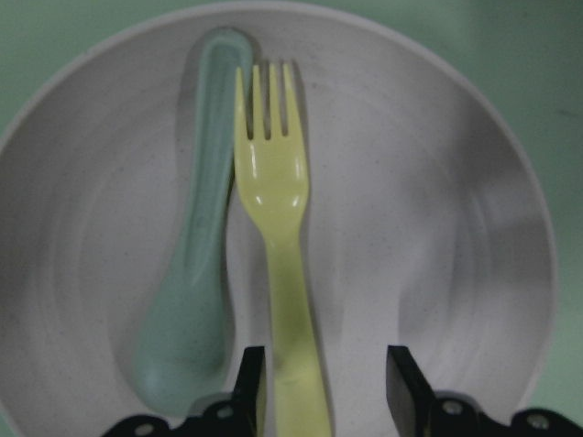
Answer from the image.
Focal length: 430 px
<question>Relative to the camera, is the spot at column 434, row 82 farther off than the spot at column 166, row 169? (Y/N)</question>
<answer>N.</answer>
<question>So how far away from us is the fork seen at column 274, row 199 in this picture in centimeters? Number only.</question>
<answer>14.8</answer>
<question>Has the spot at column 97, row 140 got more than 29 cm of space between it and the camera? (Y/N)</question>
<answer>N.</answer>
